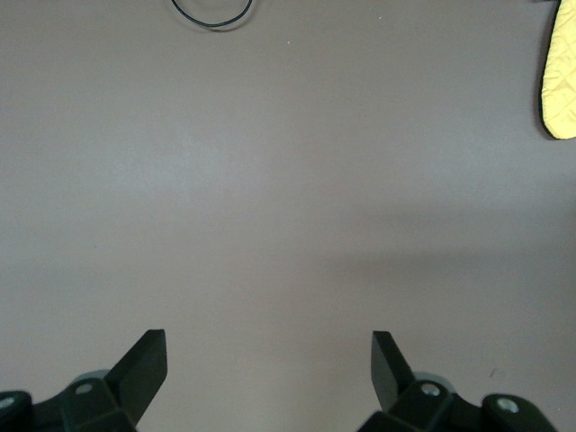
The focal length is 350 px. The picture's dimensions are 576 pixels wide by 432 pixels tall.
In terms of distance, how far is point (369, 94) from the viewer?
1.922 feet

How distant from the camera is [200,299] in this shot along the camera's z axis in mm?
624

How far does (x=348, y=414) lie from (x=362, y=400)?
0.119 feet

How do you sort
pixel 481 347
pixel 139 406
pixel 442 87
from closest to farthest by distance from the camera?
pixel 139 406, pixel 442 87, pixel 481 347

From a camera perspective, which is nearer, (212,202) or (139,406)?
(139,406)

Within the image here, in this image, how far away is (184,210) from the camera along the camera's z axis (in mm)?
610

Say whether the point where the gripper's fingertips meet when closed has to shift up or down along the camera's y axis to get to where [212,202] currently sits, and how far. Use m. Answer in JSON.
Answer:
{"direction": "up", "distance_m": 0.092}

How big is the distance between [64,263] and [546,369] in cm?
89.1

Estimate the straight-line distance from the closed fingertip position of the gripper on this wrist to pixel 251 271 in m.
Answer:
0.46

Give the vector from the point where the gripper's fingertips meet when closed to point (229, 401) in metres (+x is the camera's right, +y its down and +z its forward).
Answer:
(-0.103, 0.275, 0.478)

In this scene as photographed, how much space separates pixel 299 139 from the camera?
59.4 cm

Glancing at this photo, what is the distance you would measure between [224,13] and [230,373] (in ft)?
2.06

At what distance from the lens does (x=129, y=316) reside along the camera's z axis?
0.63 meters

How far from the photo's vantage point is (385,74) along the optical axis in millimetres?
582

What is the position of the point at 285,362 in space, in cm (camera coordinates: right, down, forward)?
(-0.9, 25.9, 63.2)

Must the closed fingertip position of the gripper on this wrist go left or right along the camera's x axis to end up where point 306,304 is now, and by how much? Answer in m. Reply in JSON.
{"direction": "right", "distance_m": 0.038}

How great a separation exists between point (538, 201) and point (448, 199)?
15.6 centimetres

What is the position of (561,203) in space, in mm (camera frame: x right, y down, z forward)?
(466, -28, 597)

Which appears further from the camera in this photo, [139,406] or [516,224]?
[516,224]

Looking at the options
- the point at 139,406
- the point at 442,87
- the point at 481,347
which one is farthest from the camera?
the point at 481,347

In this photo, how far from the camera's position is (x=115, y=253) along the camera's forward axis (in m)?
0.62

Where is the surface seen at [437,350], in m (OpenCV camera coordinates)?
(0.265, 0.236, 0.625)

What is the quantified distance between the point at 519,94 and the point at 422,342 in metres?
0.46

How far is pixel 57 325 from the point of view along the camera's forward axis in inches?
25.00

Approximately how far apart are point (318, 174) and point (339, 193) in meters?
0.05

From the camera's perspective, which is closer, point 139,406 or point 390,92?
point 139,406

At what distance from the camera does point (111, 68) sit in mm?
590
